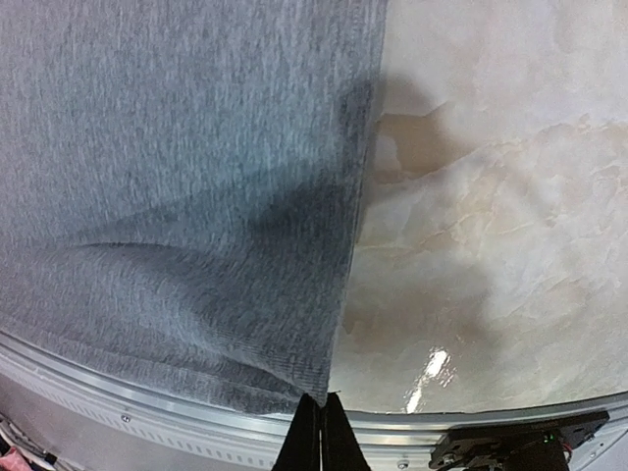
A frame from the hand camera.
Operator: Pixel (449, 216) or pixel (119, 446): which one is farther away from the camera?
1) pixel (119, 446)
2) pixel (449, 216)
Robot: 1)
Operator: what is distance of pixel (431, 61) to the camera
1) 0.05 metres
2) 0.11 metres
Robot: 2)
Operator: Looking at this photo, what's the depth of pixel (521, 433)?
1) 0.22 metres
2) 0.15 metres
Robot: 1)
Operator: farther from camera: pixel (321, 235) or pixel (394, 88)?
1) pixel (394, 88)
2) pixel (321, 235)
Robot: 2)
